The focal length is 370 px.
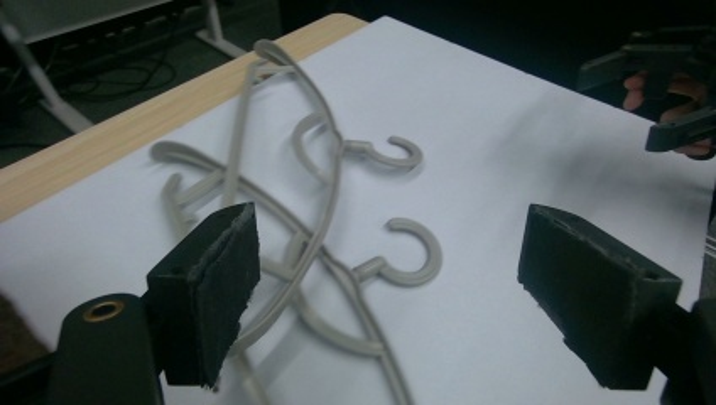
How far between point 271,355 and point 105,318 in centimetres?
21.9

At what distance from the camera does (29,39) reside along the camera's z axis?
1217mm

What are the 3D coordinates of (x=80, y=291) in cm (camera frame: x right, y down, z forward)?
(-21.3, 6.8, 27.8)

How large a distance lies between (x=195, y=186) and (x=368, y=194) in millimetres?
164

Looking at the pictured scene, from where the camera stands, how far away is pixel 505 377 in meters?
0.262

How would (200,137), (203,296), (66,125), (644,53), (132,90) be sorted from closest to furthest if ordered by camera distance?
(203,296) → (644,53) → (200,137) → (66,125) → (132,90)

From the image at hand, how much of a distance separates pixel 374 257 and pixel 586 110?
1.238 ft

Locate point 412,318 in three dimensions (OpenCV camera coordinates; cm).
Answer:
(4.3, 9.0, 28.5)

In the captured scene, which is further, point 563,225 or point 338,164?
point 338,164

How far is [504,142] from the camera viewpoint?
430 mm

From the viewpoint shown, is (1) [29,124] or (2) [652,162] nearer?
(2) [652,162]

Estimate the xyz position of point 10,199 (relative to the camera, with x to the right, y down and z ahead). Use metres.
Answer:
(-0.321, -0.003, 0.337)

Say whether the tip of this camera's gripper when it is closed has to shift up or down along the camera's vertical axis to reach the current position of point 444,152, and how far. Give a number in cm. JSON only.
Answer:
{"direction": "up", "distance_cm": 6.4}

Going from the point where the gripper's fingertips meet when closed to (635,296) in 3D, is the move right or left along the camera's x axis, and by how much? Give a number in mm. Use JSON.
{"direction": "right", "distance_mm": 40}

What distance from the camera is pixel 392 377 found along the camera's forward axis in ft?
0.820

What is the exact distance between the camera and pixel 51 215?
0.322m

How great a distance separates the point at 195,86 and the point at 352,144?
253 mm

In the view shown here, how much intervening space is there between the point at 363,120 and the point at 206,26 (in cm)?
183.6

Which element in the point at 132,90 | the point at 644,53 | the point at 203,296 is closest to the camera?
the point at 203,296

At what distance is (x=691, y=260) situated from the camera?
0.339 metres

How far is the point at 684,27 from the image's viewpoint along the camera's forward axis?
31.7 centimetres

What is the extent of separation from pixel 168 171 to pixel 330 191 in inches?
6.48

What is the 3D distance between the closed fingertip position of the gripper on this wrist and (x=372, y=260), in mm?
195

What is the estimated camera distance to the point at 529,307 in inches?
11.71

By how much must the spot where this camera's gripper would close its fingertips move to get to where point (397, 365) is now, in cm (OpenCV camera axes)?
(1.8, 10.6, 14.2)

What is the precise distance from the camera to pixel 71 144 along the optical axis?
1.318 ft

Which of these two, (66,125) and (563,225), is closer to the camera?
(563,225)
